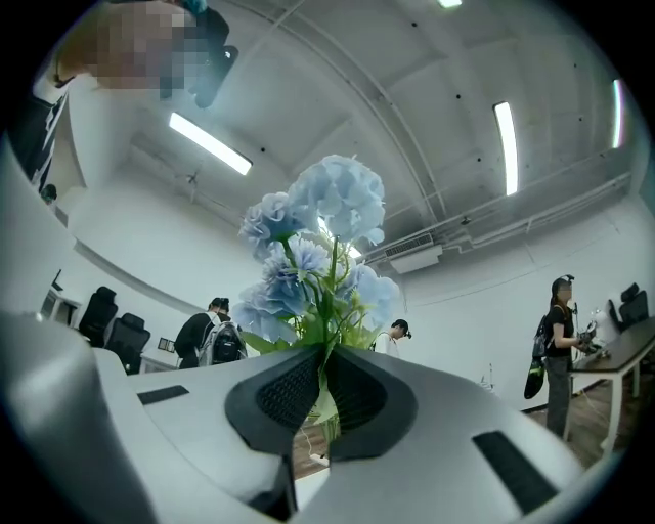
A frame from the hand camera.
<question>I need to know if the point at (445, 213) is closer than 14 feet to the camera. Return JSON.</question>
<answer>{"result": true}</answer>
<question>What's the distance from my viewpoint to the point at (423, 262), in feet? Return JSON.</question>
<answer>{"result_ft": 9.2}</answer>
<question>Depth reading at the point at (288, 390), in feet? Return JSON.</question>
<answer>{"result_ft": 0.2}</answer>
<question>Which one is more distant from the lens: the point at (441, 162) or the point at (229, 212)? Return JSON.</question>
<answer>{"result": "point at (229, 212)"}</answer>
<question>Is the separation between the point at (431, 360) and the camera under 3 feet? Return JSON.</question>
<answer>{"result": false}</answer>
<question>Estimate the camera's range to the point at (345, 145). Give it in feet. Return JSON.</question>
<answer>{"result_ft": 6.0}</answer>
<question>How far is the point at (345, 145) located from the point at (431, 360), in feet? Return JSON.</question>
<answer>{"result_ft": 12.4}</answer>
